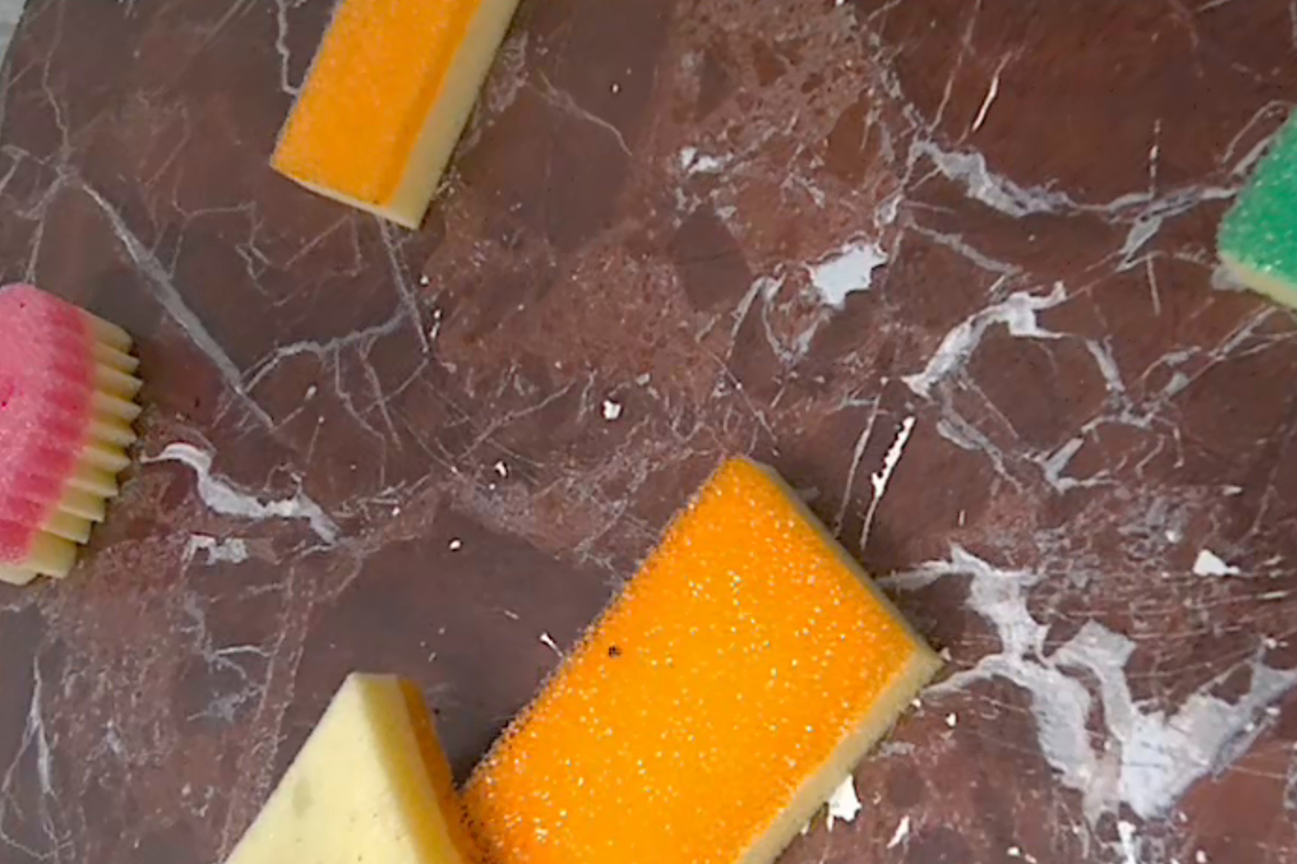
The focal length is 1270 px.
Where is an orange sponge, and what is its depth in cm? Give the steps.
Location: (748, 668)
Edge pixels: (569, 658), (785, 844)
Size in the image = sqrt((785 - 569)^2 + (844 - 658)^2) = 285 px
Real size: about 7.1 cm
Distance = focal length * real size / size in the image = 1270 * 7.1 / 285 = 31.6 cm
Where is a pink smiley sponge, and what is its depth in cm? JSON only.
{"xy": [36, 387], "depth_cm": 47.0}
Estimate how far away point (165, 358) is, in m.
0.495
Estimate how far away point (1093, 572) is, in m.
0.273
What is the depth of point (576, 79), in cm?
40.5
